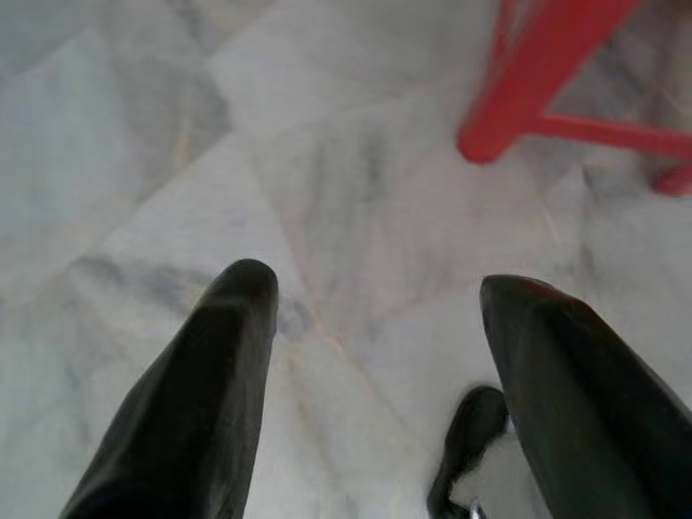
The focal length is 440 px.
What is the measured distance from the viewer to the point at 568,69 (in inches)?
15.78

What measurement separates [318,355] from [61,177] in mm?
529

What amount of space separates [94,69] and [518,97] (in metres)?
0.750

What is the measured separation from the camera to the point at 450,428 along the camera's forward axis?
595 millimetres

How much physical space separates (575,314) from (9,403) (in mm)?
817

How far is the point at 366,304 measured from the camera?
24.74 inches

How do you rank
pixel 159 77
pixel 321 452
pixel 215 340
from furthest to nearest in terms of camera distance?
pixel 159 77, pixel 321 452, pixel 215 340

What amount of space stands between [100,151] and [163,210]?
0.185m

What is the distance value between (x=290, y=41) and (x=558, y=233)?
20.83 inches

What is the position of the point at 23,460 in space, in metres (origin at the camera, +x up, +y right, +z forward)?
(-0.294, -0.475, 0.637)

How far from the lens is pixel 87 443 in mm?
633

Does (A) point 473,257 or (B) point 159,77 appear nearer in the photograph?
(A) point 473,257

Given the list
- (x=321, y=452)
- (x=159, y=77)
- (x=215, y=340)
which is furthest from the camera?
(x=159, y=77)

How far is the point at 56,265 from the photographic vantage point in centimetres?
67.4

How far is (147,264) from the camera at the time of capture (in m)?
0.659

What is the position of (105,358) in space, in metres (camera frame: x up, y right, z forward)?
(-0.148, -0.359, 0.645)

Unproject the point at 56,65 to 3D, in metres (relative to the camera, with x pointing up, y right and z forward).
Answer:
(0.361, -0.550, 0.822)

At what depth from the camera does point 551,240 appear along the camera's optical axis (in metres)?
0.628

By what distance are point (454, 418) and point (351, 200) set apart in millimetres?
338

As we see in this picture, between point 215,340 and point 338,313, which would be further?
point 338,313

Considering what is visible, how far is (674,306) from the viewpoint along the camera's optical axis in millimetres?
609

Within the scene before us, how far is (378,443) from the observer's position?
600 mm
